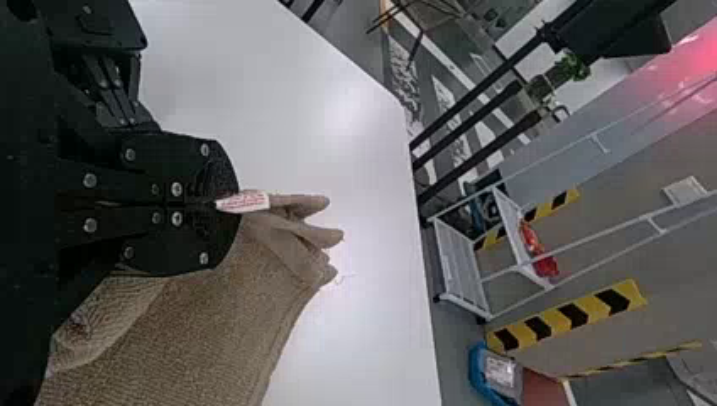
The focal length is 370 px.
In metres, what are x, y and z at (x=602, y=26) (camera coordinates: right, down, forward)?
(1.060, -0.778, 1.614)

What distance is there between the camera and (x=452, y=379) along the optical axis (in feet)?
5.719

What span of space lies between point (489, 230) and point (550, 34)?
3.969 feet

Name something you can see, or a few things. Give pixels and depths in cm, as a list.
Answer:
- towel [195,337]: 25.6 cm

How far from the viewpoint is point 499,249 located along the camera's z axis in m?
2.289

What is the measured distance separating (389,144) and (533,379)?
7.422 ft

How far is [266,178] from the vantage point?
40.9cm

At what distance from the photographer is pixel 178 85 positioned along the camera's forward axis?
394 mm

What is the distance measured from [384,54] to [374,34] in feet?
1.091

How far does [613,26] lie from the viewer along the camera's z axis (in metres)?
1.600

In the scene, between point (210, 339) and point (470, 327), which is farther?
point (470, 327)

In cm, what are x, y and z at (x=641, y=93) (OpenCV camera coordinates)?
(158.1, -61.3, 207.0)

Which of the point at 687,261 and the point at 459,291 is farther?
the point at 459,291

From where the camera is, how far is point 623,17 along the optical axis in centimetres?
157.5

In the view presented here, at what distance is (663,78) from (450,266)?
157.3 centimetres

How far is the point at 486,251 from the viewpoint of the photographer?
2.366m

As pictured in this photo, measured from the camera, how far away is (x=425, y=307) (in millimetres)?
469

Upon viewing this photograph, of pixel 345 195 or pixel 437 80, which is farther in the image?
pixel 437 80
